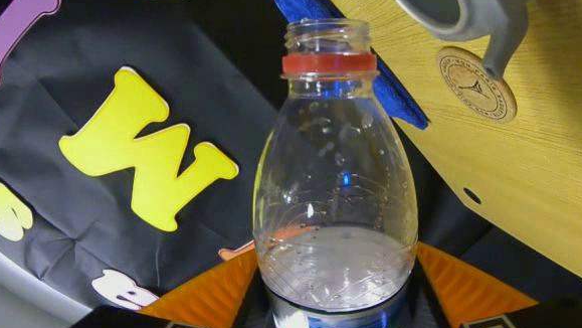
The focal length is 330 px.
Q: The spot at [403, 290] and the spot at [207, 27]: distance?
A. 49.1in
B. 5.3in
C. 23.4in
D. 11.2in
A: C. 23.4in
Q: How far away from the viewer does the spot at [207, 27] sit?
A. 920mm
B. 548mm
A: B. 548mm
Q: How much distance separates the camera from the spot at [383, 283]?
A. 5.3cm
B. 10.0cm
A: B. 10.0cm
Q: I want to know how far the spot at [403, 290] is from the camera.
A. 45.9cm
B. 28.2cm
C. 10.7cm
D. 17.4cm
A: C. 10.7cm
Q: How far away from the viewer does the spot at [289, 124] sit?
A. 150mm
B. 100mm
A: B. 100mm
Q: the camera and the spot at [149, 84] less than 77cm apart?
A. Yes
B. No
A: A. Yes
